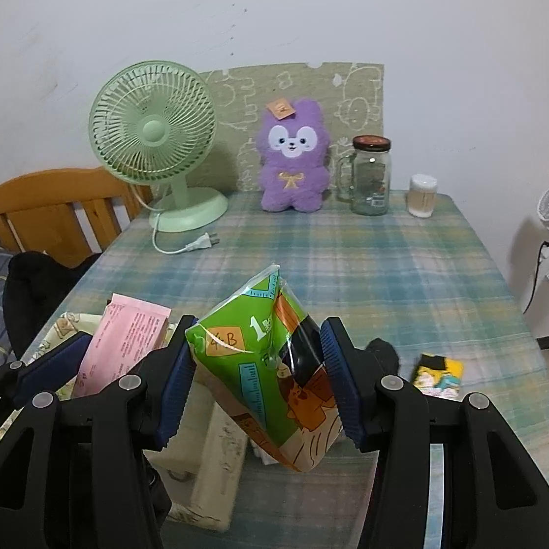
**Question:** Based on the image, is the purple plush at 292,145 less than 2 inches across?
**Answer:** no

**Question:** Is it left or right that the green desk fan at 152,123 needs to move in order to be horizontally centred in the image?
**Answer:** right

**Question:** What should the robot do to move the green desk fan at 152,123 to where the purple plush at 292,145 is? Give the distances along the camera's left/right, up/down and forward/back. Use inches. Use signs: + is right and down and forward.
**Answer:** 8.7, 0.1, 4.8

